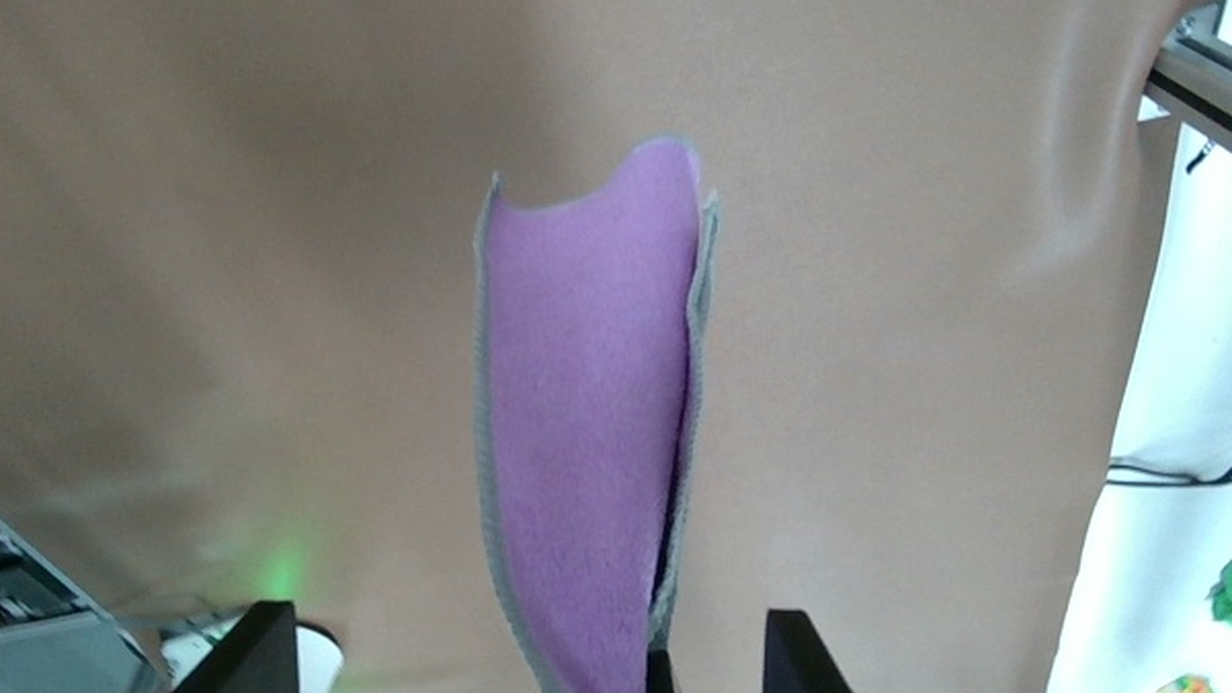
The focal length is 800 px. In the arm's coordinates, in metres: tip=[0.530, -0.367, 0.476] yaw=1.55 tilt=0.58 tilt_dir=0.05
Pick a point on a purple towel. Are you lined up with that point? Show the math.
Purple towel: at (587, 527)
Going straight down, the gripper lands at: (531, 461)
Offset right in the picture: about 0.014 m
Offset up in the picture: about -0.013 m
Picture right, in the arm's axes = (cos(yaw), sin(yaw)) = (cos(1.55), sin(1.55)) = (0.021, 1.000)
Picture up, in the arm's axes = (-sin(yaw), cos(yaw)) = (-1.000, 0.021)
Move = offset right * picture right + offset up * picture up = 0.014 * (0.021, 1.000) + (-0.013) * (-1.000, 0.021) = (0.013, 0.014) m
Goal = tip + move = (0.530, -0.367) + (0.013, 0.014) = (0.543, -0.353) m
Distance to move = sqrt(0.013^2 + 0.014^2) = 0.019 m
Lined up (within 0.02 m)? 0.019 < 0.02, so yes
